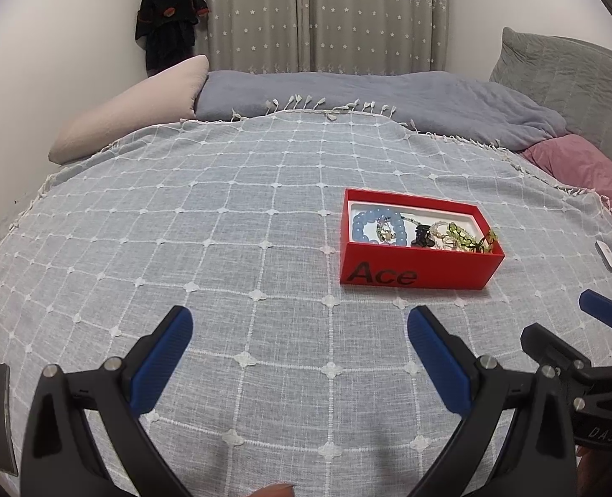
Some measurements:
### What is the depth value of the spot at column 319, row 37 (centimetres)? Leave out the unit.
157.1

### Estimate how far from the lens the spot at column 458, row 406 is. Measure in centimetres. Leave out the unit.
5.4

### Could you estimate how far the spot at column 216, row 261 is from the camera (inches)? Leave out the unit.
11.0

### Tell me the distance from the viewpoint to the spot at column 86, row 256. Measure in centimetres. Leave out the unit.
27.6

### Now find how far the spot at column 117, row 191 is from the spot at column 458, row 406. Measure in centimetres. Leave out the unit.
55.5

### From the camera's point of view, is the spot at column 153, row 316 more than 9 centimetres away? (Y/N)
Y

